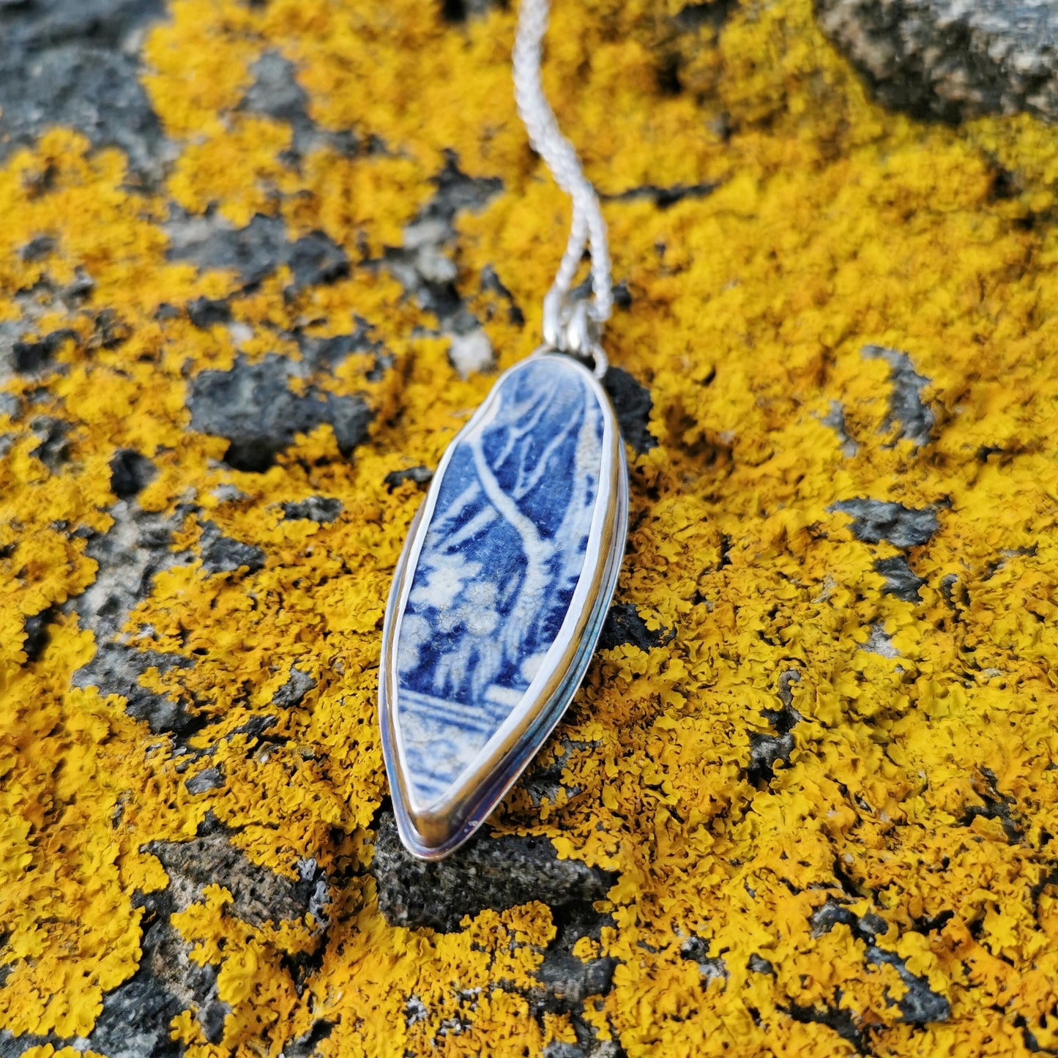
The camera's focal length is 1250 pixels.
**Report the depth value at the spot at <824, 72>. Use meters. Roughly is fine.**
0.11

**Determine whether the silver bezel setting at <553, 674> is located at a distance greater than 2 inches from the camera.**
yes

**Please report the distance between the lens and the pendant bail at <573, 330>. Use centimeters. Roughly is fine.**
10

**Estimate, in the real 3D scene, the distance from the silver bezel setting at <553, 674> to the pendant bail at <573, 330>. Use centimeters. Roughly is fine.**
3

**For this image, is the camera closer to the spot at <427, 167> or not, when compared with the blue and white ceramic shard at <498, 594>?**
no

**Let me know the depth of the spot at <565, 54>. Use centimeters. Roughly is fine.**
12

